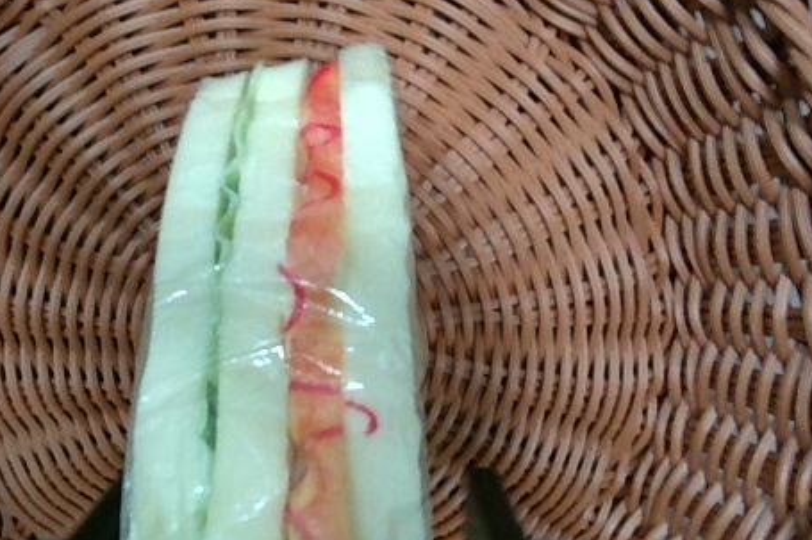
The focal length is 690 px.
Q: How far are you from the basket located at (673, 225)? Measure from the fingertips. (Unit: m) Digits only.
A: 0.116
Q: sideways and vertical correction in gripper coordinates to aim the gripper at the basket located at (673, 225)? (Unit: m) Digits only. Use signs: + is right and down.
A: 0.095, -0.060
